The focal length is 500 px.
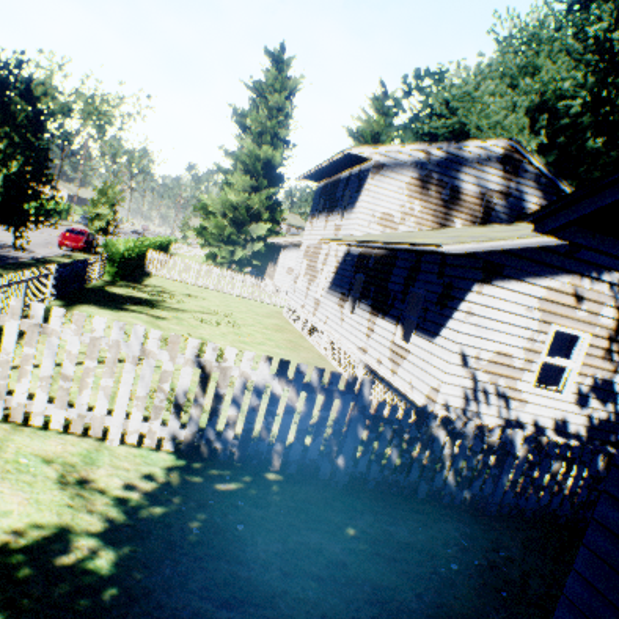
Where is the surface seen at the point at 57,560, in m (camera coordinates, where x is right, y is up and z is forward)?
(-2.55, -2.53, 4.80)

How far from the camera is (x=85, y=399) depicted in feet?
24.2

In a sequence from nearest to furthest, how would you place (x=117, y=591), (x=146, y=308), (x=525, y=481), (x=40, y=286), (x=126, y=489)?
1. (x=117, y=591)
2. (x=126, y=489)
3. (x=525, y=481)
4. (x=40, y=286)
5. (x=146, y=308)

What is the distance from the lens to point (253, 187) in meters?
49.0

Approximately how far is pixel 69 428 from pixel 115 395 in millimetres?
2000

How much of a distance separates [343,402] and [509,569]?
11.1ft

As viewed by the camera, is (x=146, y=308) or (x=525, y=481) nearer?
(x=525, y=481)

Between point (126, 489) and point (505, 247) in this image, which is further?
point (505, 247)

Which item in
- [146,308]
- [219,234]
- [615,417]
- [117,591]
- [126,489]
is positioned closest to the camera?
[117,591]

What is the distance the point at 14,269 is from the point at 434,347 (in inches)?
684

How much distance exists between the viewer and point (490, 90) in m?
35.2

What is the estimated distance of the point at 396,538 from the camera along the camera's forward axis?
24.0 feet

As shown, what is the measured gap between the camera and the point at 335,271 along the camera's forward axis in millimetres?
21787

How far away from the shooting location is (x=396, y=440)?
8576mm

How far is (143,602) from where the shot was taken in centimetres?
460

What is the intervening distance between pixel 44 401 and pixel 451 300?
8670mm

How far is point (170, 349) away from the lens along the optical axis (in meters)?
7.55

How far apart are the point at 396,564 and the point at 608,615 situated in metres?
3.22

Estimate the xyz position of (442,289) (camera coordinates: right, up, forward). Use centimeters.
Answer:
(315, 45, 1236)

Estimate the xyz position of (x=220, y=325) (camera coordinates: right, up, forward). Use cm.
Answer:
(-379, -72, 2102)

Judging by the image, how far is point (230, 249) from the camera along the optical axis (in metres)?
47.0

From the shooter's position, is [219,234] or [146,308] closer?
[146,308]

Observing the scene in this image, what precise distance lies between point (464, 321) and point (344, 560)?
6.31 metres
